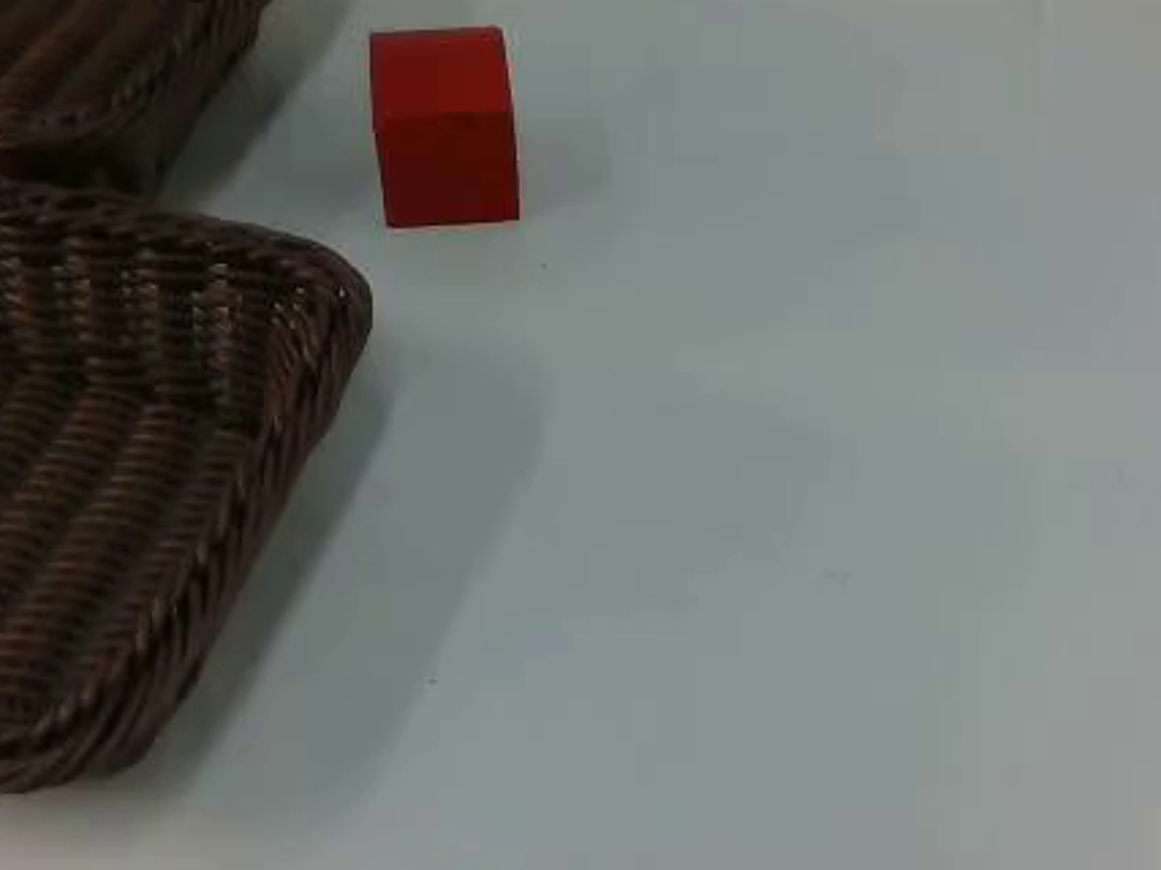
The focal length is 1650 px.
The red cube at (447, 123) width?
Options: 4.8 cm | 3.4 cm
4.8 cm
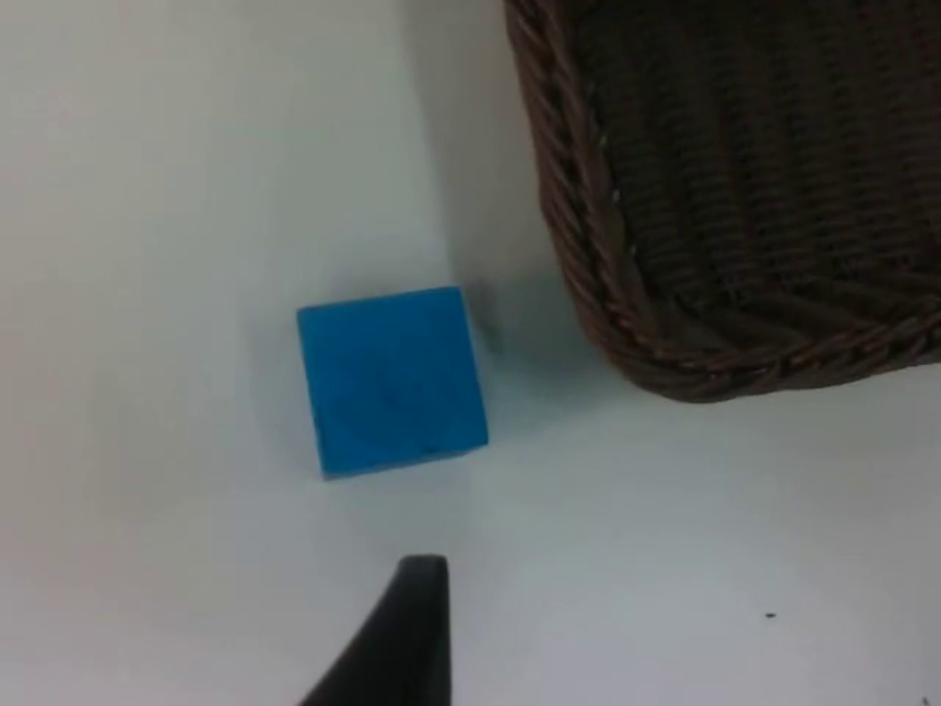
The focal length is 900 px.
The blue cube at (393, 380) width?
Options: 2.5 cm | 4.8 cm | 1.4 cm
4.8 cm
